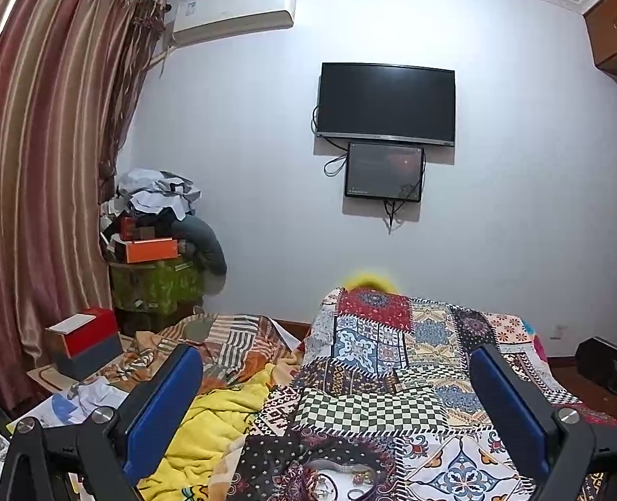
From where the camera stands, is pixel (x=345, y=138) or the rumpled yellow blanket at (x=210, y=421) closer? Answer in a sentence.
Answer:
That's the rumpled yellow blanket at (x=210, y=421).
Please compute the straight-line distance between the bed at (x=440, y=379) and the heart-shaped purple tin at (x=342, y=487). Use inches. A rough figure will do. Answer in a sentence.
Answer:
It comes to 16 inches.
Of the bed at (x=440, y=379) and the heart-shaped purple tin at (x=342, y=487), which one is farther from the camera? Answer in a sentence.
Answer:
The bed is the farther one.
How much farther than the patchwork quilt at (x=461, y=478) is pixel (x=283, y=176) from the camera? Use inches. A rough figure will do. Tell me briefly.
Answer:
56 inches more distance.
